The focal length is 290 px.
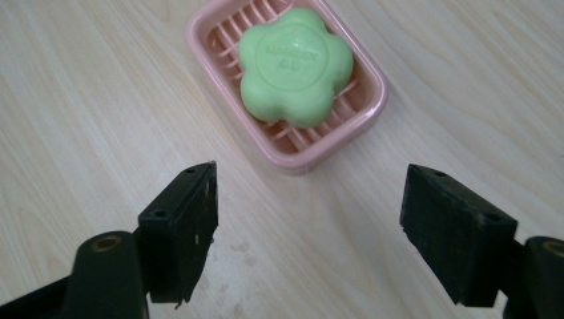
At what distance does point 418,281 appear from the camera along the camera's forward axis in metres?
0.183

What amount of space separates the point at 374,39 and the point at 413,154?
8.5 cm

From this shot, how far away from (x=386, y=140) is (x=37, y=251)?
258 mm

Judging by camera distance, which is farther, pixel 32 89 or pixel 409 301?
pixel 32 89

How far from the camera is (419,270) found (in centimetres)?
18.3

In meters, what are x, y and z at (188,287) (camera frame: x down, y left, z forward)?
(0.033, 0.024, 0.074)

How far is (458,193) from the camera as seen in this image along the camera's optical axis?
2.99 inches

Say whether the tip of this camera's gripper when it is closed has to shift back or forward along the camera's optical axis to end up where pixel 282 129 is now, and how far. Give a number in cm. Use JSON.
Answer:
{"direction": "forward", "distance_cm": 7.3}

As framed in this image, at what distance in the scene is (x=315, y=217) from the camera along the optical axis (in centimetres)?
19.2

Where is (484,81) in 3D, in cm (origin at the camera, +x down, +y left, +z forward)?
(-5.2, -13.6, 19.2)

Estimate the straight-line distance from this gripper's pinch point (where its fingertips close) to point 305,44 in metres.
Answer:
0.078

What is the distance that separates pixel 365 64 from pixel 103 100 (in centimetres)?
19.0

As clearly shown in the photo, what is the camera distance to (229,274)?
19.3cm

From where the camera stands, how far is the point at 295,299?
0.188m

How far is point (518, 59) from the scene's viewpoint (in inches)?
7.55

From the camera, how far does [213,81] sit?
17.7 cm

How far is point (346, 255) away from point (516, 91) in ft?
0.513

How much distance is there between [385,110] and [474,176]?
71mm

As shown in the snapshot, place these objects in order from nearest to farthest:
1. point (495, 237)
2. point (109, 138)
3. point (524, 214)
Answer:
point (495, 237)
point (524, 214)
point (109, 138)

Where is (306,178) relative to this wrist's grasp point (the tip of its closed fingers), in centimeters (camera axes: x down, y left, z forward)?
(0.7, -0.8, 8.4)

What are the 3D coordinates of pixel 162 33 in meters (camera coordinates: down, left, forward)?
(-0.095, 0.090, 0.218)

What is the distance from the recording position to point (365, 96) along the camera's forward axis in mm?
177

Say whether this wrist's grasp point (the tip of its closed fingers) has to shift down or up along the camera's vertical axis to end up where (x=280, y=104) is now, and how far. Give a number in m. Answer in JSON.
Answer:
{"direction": "up", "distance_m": 0.036}

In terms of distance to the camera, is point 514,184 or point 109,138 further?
point 109,138

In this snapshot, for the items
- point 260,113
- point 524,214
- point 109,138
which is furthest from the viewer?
point 109,138

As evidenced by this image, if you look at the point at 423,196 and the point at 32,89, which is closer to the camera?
the point at 423,196

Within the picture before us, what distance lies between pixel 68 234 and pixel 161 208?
19.0 cm
